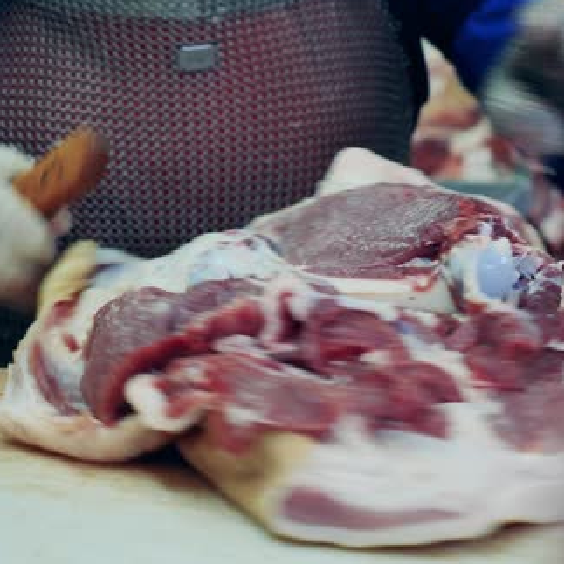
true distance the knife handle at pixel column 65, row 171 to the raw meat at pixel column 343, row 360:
0.27 m
